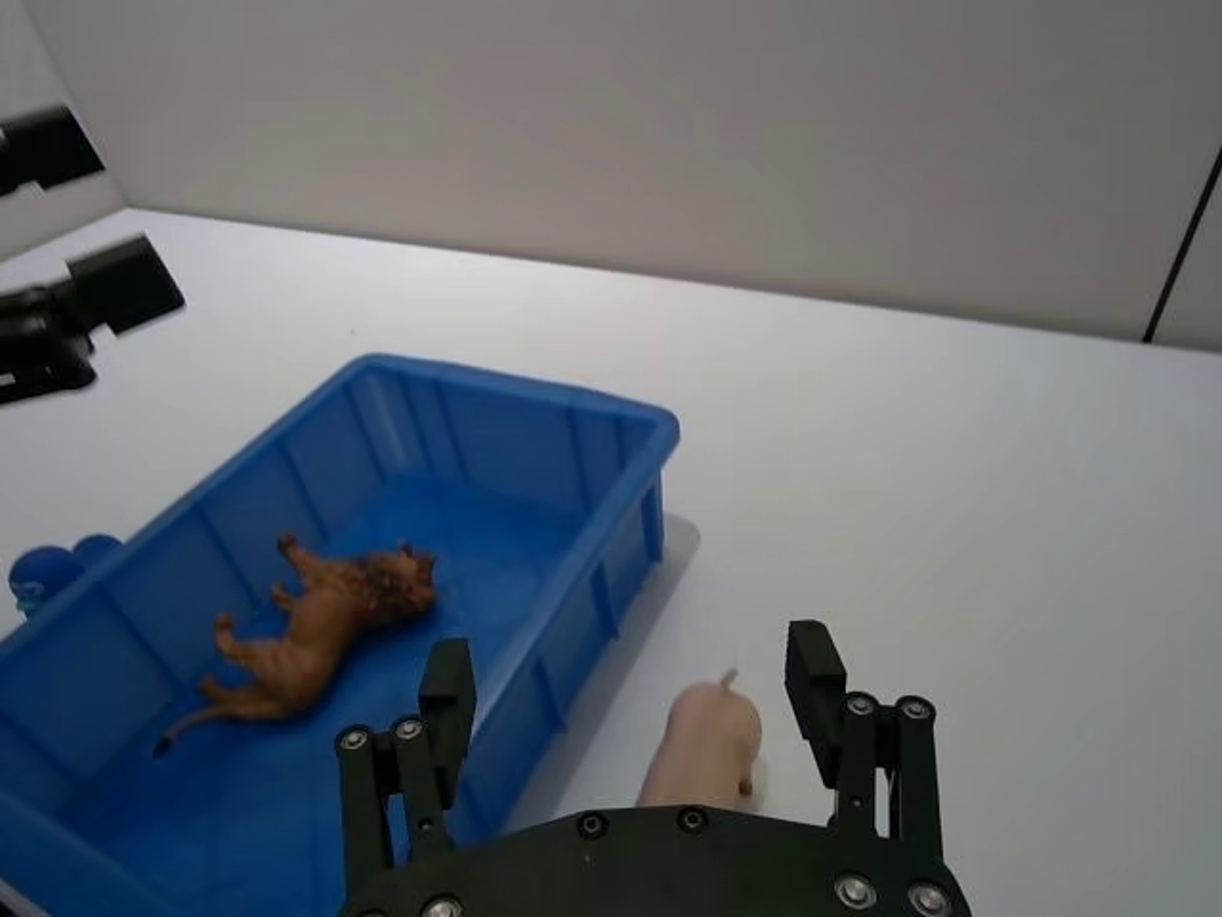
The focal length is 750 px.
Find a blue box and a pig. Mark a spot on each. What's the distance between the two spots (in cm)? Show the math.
Blue box: at (524, 478), depth ≈ 38.0 cm
Pig: at (711, 744), depth ≈ 23.3 cm
Offset across the image ≈ 10.8 cm
Depth offset = 38.0 - 23.3 = 14.7 cm
Distance = √(offset across the image² + depth offset²) = √(10.8² + 14.7²) = 18.2 cm
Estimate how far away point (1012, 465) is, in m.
0.377
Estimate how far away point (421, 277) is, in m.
0.603
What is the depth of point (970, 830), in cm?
25.0
